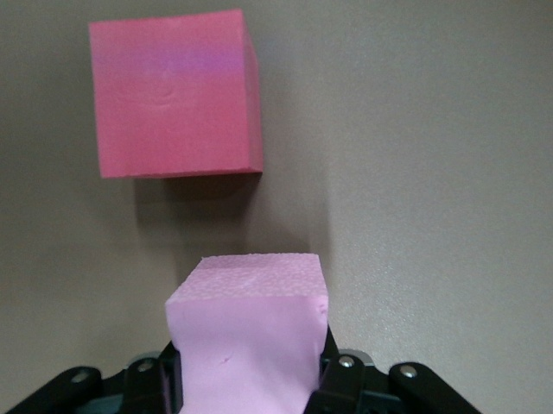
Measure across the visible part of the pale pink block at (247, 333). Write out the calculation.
Real span ≈ 5.8 cm
Opposite edges: (170, 333), (326, 333)
Apparent span = 326 - 170 = 156 px
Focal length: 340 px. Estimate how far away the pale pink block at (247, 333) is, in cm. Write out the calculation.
Distance from the camera = focal length · real span / apparent span = 340 · 5.8 / 156 = 12.6 cm
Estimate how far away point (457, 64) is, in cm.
17.7
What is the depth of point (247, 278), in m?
0.145
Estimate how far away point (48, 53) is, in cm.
18.7
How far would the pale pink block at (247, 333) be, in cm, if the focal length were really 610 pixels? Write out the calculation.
Distance from the camera = focal length · real span / apparent span = 610 · 5.8 / 156 = 22.7 cm
